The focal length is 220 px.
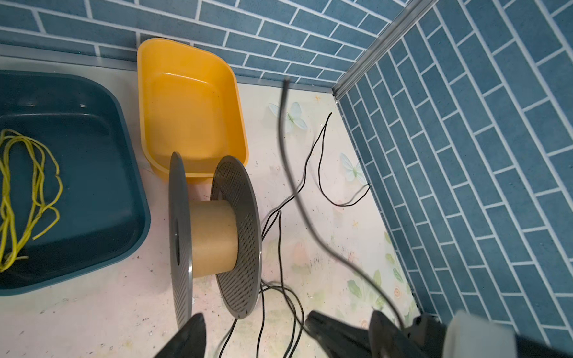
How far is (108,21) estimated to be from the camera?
14.69 inches

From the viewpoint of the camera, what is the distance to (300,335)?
39.3 cm

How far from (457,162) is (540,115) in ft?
0.487

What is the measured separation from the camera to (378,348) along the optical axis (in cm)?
8.0

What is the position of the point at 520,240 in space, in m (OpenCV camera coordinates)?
(0.502, 0.122, 0.459)

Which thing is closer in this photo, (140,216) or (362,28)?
(140,216)

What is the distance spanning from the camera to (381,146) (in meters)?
0.694

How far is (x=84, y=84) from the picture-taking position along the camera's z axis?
0.310 m

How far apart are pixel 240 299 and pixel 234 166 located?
14.8 cm

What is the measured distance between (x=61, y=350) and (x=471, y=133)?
2.621 ft

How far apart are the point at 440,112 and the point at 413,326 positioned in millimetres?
550

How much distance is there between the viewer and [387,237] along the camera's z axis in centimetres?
62.5

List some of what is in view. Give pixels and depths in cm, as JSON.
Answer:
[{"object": "spool", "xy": [215, 232], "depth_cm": 24.6}]

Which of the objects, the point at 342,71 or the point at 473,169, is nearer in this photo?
the point at 473,169

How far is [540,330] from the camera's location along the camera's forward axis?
44.5cm

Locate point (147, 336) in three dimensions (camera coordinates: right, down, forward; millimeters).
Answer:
(-192, 203, 287)

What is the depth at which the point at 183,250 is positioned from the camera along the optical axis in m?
0.191

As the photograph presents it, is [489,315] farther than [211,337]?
Yes
